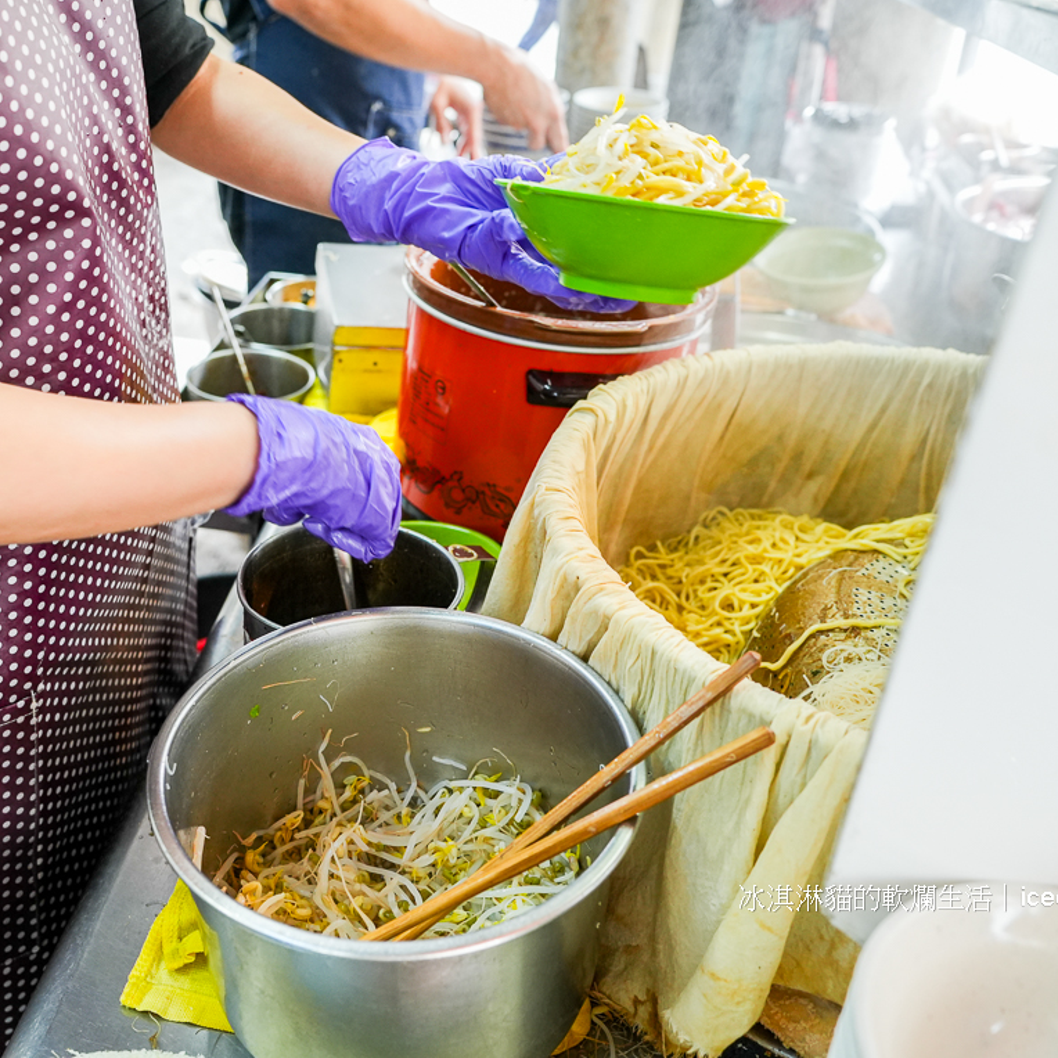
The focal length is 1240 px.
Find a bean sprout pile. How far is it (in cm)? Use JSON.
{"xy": [389, 849], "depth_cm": 75.0}
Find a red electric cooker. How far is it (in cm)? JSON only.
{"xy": [510, 384], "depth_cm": 89.2}
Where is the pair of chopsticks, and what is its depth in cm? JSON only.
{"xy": [600, 819], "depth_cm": 59.3}
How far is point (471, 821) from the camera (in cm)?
74.4
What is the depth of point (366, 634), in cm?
72.9
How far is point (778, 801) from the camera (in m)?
0.579
